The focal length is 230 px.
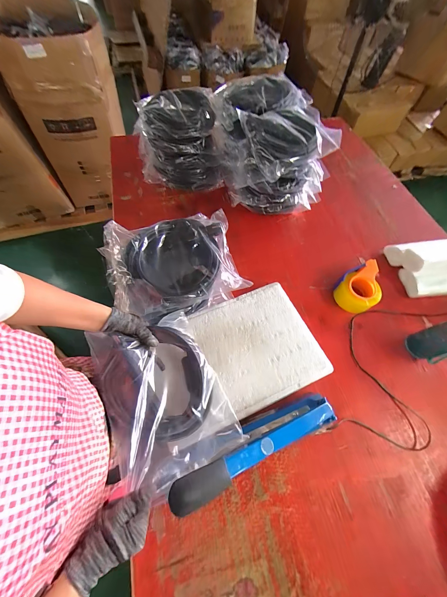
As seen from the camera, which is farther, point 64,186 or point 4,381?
point 64,186

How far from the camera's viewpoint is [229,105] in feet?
2.35

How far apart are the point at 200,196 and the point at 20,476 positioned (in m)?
0.88

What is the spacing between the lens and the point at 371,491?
0.52 meters

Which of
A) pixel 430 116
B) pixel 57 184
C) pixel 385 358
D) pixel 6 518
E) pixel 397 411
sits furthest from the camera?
pixel 430 116

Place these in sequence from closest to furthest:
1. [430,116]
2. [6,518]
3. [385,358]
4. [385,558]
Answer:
[6,518] → [385,558] → [385,358] → [430,116]

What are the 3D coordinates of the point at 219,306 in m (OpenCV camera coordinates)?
(-0.011, 0.023, 0.631)

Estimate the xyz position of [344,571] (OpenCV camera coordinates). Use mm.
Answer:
(241, 542, 458)

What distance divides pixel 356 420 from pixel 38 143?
199.0 cm

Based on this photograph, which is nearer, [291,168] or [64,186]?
[291,168]

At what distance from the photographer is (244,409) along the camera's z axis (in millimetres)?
522

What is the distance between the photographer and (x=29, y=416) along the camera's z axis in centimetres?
23.0

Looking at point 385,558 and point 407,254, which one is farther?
point 407,254

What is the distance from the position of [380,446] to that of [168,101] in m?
1.14

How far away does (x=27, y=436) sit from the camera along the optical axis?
0.22 metres

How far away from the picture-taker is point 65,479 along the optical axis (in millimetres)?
273

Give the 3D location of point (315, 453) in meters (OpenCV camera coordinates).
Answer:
(0.217, 0.368, 0.548)

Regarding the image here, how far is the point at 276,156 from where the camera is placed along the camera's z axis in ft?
2.15

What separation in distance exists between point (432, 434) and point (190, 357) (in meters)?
0.62

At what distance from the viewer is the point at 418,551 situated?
472mm

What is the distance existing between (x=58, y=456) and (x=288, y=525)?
0.49m

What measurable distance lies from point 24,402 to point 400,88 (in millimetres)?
2446

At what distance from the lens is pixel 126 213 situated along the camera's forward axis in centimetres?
93.0
